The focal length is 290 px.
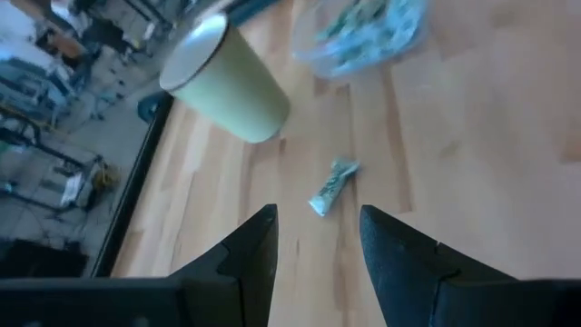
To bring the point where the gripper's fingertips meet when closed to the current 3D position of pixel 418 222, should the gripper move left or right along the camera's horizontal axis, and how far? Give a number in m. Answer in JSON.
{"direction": "right", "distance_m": 0.077}

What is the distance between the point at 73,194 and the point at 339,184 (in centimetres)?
297.5

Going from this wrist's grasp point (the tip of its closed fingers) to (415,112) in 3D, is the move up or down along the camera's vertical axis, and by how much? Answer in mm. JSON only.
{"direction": "up", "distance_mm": 65}

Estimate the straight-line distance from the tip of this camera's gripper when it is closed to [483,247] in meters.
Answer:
0.13

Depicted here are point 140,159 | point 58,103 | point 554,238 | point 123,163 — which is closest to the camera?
point 554,238

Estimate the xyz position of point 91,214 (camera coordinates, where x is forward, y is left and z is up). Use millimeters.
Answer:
(2493, 1729, -416)

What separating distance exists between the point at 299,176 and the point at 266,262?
20.9cm

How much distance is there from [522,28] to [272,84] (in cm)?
22.4

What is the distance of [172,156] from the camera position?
0.46m

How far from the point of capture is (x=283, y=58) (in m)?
0.41

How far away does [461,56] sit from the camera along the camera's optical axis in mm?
249

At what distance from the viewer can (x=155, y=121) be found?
1.710ft

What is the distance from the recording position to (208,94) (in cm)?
27.5

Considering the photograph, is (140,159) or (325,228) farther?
(140,159)

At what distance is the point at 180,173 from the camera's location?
1.378ft

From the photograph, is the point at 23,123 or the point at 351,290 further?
the point at 23,123

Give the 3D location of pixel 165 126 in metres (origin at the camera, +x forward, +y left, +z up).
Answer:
(0.526, 0.229, 0.071)

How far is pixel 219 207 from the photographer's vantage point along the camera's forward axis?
1.096 ft

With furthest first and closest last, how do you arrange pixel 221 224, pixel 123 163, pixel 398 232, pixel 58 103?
pixel 58 103
pixel 123 163
pixel 221 224
pixel 398 232

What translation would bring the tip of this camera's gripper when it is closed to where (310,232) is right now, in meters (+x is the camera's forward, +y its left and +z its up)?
(0.141, -0.005, -0.037)

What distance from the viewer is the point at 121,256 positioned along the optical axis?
402 mm

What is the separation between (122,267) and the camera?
0.39 m

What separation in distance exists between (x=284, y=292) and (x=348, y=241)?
0.07 metres

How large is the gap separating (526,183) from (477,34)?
14.3 centimetres

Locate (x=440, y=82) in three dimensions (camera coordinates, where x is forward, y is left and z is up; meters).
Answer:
(0.249, -0.126, 0.072)

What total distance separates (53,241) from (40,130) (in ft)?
4.71

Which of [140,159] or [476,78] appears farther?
[140,159]
